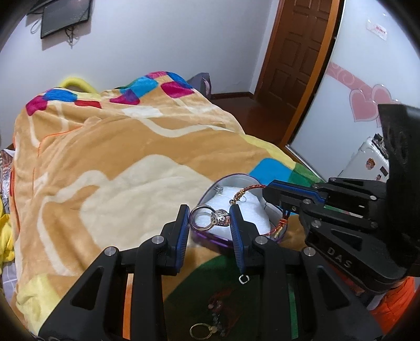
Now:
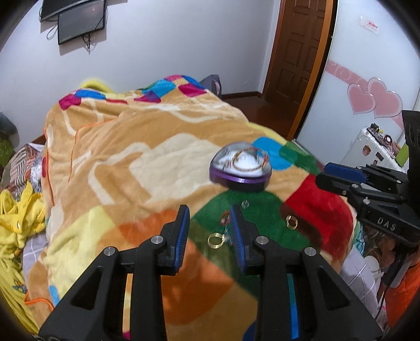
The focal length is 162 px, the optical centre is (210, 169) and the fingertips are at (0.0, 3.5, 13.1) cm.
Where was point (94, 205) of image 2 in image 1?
[44, 262]
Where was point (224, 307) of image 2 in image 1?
out of view
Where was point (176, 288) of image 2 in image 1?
out of view
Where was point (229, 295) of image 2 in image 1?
out of view
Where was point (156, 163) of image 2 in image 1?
[115, 204]
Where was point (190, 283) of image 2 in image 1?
out of view
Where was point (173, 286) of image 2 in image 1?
out of view
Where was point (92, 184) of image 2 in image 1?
[40, 230]
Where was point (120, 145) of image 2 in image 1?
[72, 173]
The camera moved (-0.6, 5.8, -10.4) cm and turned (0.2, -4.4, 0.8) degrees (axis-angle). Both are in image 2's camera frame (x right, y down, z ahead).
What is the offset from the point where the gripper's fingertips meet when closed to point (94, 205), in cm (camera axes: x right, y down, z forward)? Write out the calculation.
Same point in image 1: (44, 262)
Lens distortion: too large to triangulate
Depth ≈ 20.1 cm
Right of the camera ≈ -18.2 cm
Down from the camera ≈ 5.7 cm
Offset = (right, down, depth) - fingertips = (-18.2, 5.7, 20.1) - (0.0, 3.5, 13.1) = (-18.2, 2.2, 7.0) cm
Would the fingertips close on that exact spot? no
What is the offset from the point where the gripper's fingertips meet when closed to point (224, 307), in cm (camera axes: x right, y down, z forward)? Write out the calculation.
Same point in image 1: out of view, so can't triangulate
Depth ≈ 12.3 cm
Right of the camera ≈ 1.5 cm
Down from the camera ≈ 14.5 cm
Offset = (right, down, depth) - fingertips = (1.5, 14.5, 12.3) - (0.0, 3.5, 13.1) = (1.5, 11.0, -0.8) cm
Would the fingertips close on that exact spot? no
